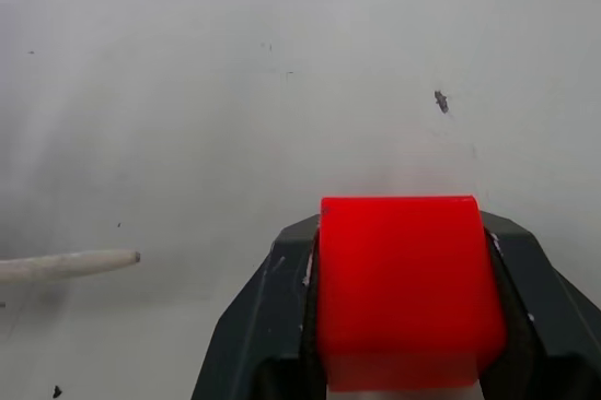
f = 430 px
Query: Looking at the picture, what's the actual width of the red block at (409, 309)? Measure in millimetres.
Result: 28 mm
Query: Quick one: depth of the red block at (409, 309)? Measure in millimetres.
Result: 67 mm
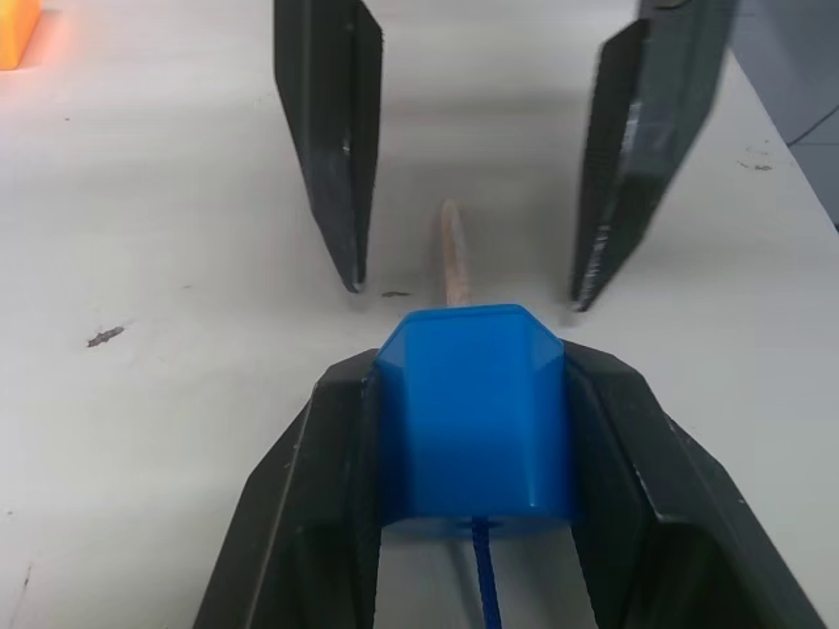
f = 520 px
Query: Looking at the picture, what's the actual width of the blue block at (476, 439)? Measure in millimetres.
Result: 27 mm
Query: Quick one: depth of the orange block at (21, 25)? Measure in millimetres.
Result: 155 mm
